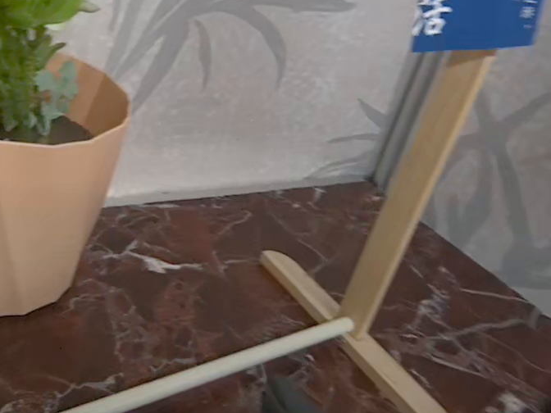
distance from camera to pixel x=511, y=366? 709 millimeters
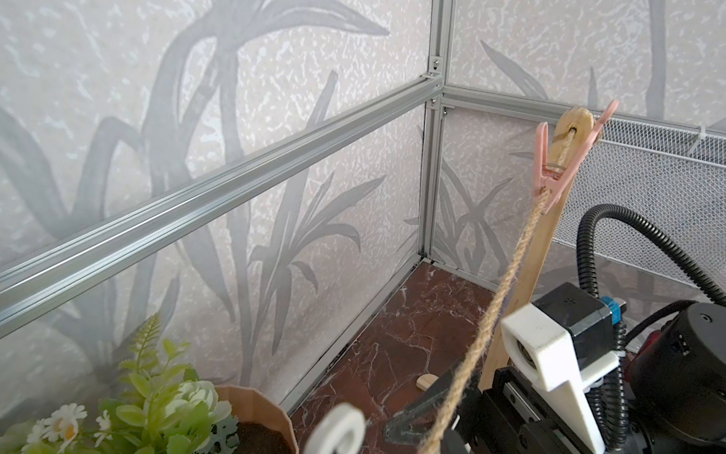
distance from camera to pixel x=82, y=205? 302 millimeters
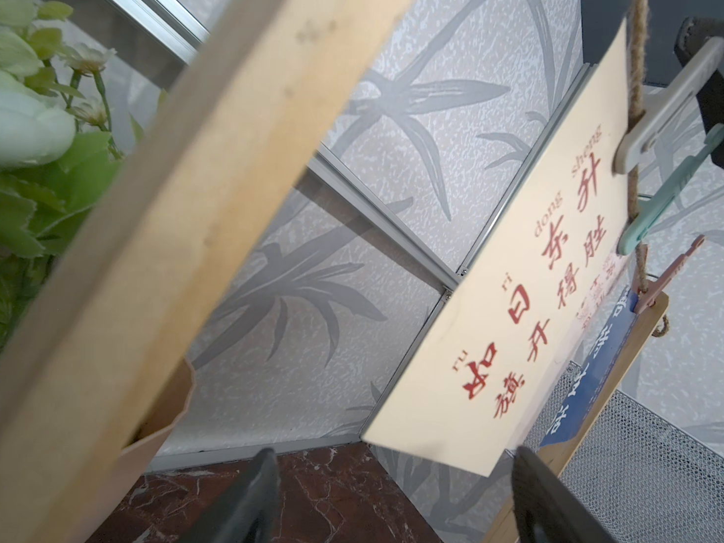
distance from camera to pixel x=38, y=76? 164 millimeters
